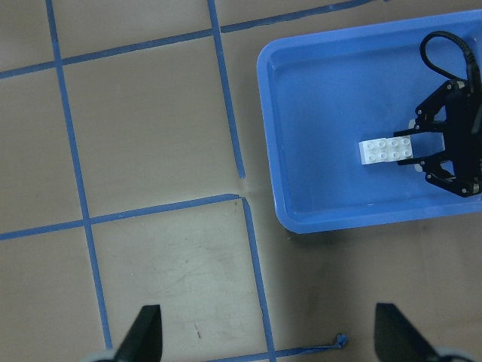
### Side of the white block with respect to the end effector: left or right?
A: left
B: right
B

### Side of the blue tray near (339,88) with respect to the end effector: left or right?
A: right
B: left
A

### how far do I still have to push forward to be even with the white block
A: 324 millimetres
B: 96 millimetres
C: 176 millimetres
A

